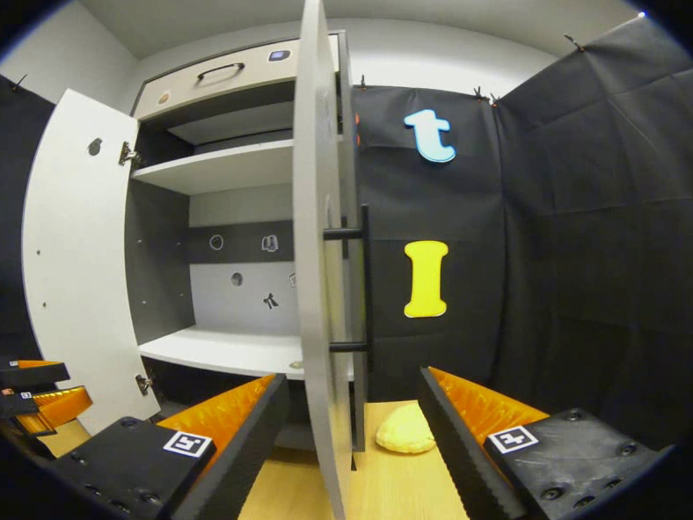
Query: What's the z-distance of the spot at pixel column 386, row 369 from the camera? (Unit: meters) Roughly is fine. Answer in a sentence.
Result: The spot at pixel column 386, row 369 is at a depth of 0.96 m.
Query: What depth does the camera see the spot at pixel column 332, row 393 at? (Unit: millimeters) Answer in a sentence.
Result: The spot at pixel column 332, row 393 has a depth from the camera of 188 mm.
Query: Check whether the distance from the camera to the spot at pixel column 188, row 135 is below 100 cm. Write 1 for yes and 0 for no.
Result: 1
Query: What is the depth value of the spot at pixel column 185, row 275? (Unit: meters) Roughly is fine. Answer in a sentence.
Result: The spot at pixel column 185, row 275 appears at a camera distance of 0.70 m.
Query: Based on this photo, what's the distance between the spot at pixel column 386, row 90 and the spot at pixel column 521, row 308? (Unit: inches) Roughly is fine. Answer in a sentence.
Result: The distance separating the spot at pixel column 386, row 90 and the spot at pixel column 521, row 308 is roughly 44 in.
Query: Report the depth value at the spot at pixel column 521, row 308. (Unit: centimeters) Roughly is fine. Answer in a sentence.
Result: From where the picture was taken, the spot at pixel column 521, row 308 is about 87 cm away.
